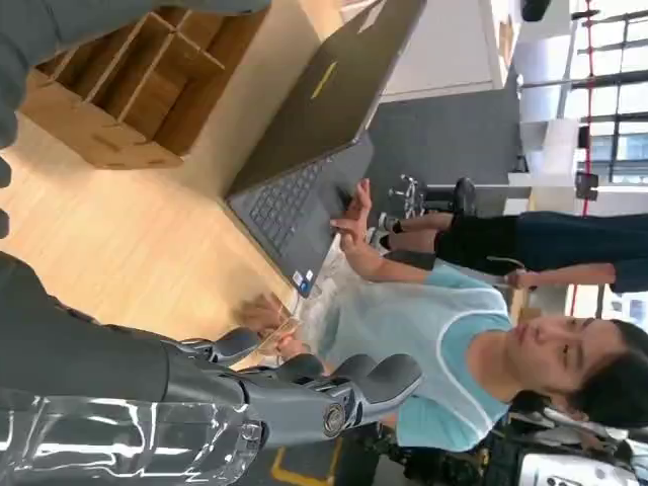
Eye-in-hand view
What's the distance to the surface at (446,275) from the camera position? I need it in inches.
It's roughly 40.1 inches from the lens.
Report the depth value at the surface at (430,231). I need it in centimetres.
236.9 centimetres, roughly.
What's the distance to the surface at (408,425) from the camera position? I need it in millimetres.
The camera is 872 millimetres from the surface at (408,425).
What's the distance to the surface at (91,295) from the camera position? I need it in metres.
Roughly 0.437 metres from the viewpoint.
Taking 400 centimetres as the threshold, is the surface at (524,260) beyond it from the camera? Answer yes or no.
no
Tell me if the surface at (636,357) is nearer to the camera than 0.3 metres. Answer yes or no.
no
